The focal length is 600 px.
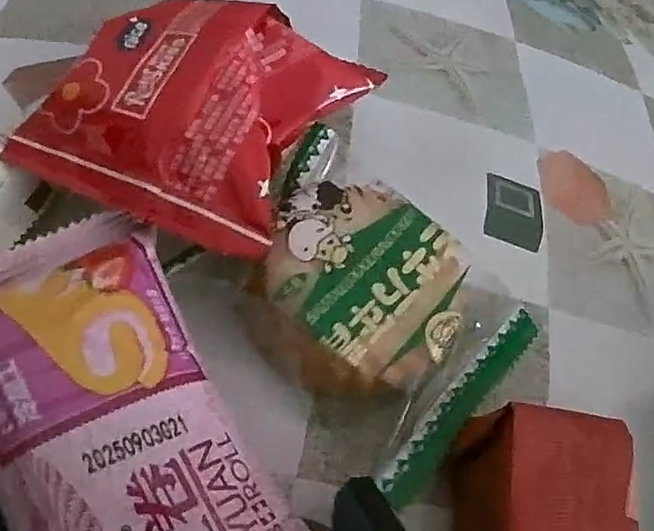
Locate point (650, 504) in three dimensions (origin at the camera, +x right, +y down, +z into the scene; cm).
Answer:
(9.7, 6.2, 14.5)

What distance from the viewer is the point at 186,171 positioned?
12.5 cm

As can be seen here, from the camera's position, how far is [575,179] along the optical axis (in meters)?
0.20

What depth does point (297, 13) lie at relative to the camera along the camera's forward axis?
210 millimetres

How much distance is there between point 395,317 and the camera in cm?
13.2

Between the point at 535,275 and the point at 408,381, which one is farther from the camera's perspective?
the point at 535,275

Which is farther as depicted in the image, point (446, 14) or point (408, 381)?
point (446, 14)

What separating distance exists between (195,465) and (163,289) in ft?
0.12

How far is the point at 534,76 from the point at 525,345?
0.12 m

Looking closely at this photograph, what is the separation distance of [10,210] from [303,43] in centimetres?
8.8

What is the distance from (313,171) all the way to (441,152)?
5.3cm

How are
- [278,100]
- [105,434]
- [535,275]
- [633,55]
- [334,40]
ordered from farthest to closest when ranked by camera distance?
[633,55]
[334,40]
[535,275]
[278,100]
[105,434]

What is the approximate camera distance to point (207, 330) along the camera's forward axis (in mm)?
142

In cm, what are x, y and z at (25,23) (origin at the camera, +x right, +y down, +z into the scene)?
(-10.2, -9.1, 18.5)

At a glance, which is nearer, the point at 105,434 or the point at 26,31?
the point at 105,434

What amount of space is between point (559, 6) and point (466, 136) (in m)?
0.13

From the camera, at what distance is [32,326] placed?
3.89 inches

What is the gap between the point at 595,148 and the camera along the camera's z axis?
208 mm

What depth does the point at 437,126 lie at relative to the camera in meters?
0.19

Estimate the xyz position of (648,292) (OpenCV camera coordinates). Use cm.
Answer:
(10.9, 0.6, 18.0)

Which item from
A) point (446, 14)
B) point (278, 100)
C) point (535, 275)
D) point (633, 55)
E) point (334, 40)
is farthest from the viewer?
point (633, 55)

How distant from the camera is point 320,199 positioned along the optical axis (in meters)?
0.14
